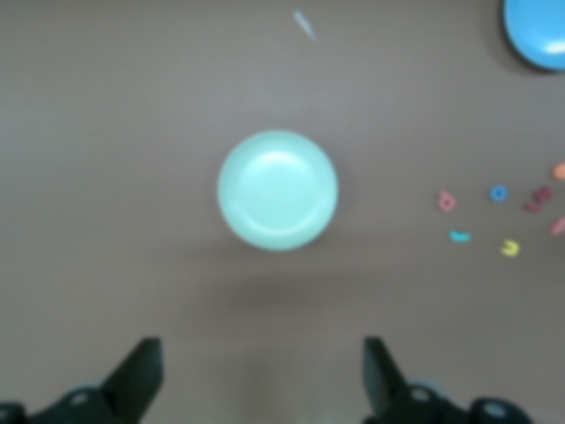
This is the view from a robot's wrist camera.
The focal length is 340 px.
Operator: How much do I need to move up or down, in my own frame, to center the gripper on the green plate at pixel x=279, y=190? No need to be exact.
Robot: Up 7cm.
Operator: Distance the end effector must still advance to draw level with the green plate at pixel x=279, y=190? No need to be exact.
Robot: ~43cm.
